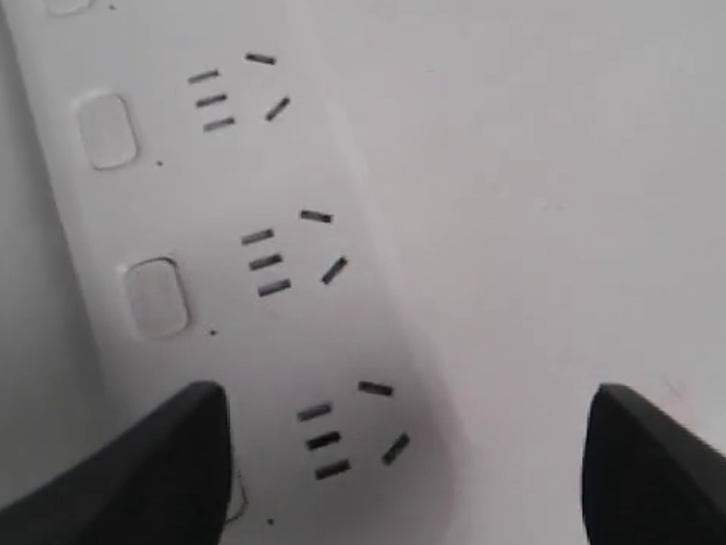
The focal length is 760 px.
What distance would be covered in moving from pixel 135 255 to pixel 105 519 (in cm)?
10.6

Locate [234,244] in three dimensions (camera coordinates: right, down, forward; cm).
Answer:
(-3.0, -0.6, 17.6)

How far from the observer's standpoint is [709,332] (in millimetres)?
197

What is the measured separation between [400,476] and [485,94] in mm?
108

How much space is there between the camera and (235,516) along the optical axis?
6.42 inches

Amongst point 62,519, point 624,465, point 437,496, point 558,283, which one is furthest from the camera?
point 558,283

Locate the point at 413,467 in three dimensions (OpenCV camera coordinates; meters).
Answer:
(0.011, 0.042, 0.165)

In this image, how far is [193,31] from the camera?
188 mm

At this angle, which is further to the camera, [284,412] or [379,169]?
[379,169]

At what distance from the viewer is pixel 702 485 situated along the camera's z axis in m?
0.084

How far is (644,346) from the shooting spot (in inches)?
7.72

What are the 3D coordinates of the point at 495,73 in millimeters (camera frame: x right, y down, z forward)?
(37, -56, 212)

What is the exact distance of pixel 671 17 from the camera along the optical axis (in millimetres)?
215

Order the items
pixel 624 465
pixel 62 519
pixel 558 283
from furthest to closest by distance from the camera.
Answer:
1. pixel 558 283
2. pixel 624 465
3. pixel 62 519

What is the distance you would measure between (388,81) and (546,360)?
3.47 inches

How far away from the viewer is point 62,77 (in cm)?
18.7

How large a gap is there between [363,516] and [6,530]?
98 millimetres

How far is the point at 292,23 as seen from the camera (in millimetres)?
189

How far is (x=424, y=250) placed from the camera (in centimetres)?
20.3

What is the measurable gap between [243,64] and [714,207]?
130 mm

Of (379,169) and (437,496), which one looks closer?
(437,496)

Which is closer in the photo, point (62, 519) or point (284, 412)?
point (62, 519)
